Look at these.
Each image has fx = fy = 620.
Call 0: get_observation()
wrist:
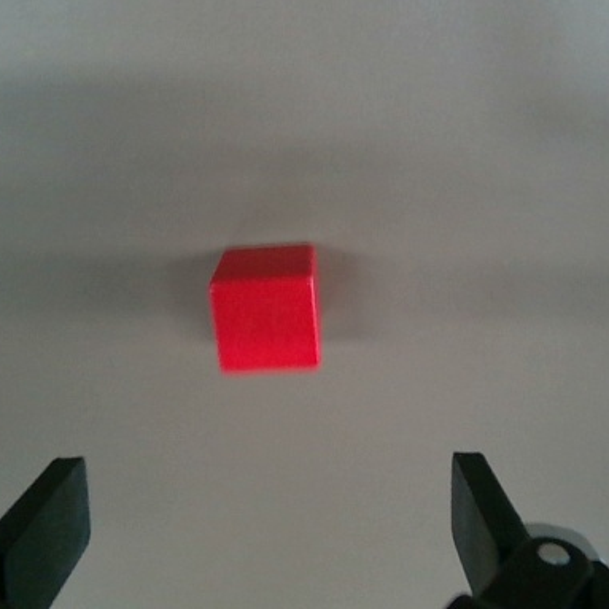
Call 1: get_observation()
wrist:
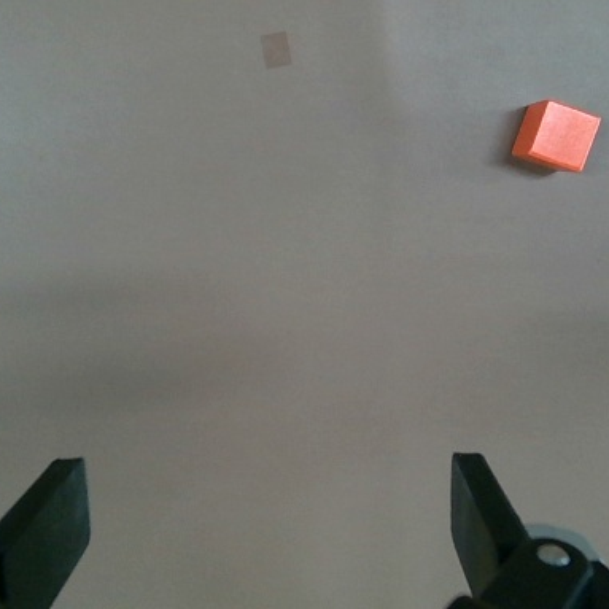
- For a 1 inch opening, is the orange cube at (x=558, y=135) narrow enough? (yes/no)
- No.
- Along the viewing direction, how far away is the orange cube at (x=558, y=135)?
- 20.4 inches.
